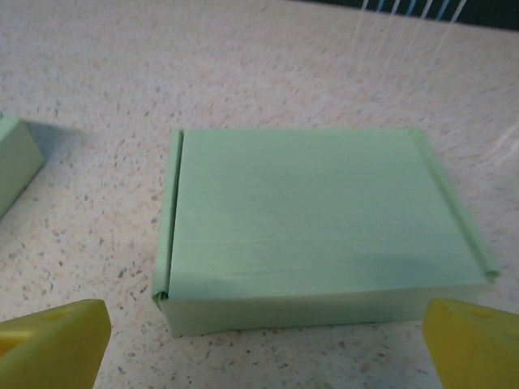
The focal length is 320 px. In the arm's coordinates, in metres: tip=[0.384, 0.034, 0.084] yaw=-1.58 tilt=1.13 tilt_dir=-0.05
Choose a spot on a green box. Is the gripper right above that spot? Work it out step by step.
Green box: at (293, 227)
Going straight down, the gripper lands at: (252, 365)
Offset right in the image: about 0.017 m
Offset up in the image: about 0.052 m
Image right, in the arm's axes = (cos(yaw), sin(yaw)) = (cos(-1.58), sin(-1.58)) = (-0.009, -1.000)
Image up, in the arm's axes = (-sin(yaw), cos(yaw)) = (1.000, -0.009)
Move = offset right * image right + offset up * image up = 0.017 * (-0.009, -1.000) + 0.052 * (1.000, -0.009) = (0.052, -0.017) m
Target = tip + move = (0.384, 0.034) + (0.052, -0.017) = (0.436, 0.017) m
Distance to move = sqrt(0.052^2 + (-0.017)^2) = 0.055 m
Lined up (within 0.02 m)? 0.055 >= 0.02, so no
